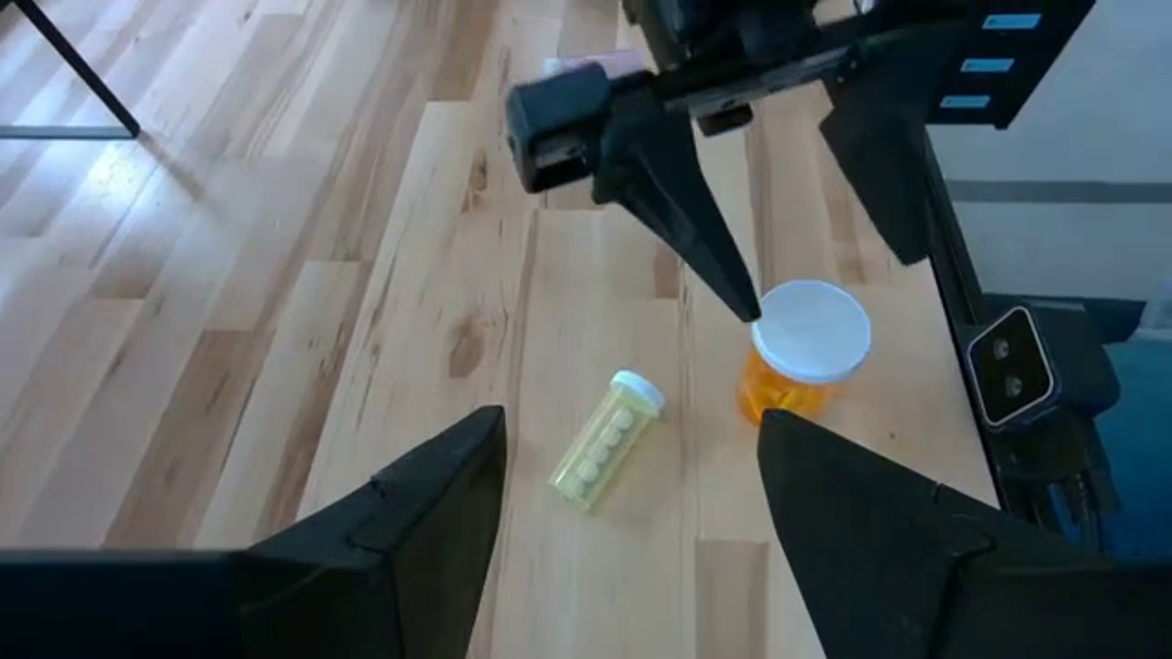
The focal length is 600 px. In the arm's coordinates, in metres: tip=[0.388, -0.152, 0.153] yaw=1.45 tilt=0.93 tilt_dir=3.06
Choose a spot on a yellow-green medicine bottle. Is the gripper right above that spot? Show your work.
Yellow-green medicine bottle: pixel (629, 410)
Spot straight below the gripper: (636, 596)
Gap right in the image ≈ 0.000 m
Gap up in the image ≈ 0.085 m
Image right, in the arm's axes = (cos(yaw), sin(yaw)) = (cos(1.45), sin(1.45)) = (0.121, 0.993)
Image up, in the arm's axes = (-sin(yaw), cos(yaw)) = (-0.993, 0.121)
Move = gap right × image right + gap up × image up = 0.000 × (0.121, 0.993) + 0.085 × (-0.993, 0.121) = (-0.084, 0.010) m
Goal = tip + move = (0.388, -0.152) + (-0.084, 0.010) = (0.304, -0.142) m
Distance to move = √((-0.084)² + 0.010²) = 0.085 m
Lined up (within 0.02 m)? 0.085 ≥ 0.02, so no
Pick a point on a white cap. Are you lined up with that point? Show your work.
White cap: pixel (812, 330)
Spot straight below the gripper: (636, 596)
Gap right in the image ≈ 0.072 m
Gap up in the image ≈ 0.085 m
Image right, in the arm's axes = (cos(yaw), sin(yaw)) = (cos(1.45), sin(1.45)) = (0.121, 0.993)
Image up, in the arm's axes = (-sin(yaw), cos(yaw)) = (-0.993, 0.121)
Move = gap right × image right + gap up × image up = 0.072 × (0.121, 0.993) + 0.085 × (-0.993, 0.121) = (-0.076, 0.082) m
Goal = tip + move = (0.388, -0.152) + (-0.076, 0.082) = (0.312, -0.070) m
Distance to move = √((-0.076)² + 0.082²) = 0.112 m
Lined up (within 0.02 m)? 0.112 ≥ 0.02, so no
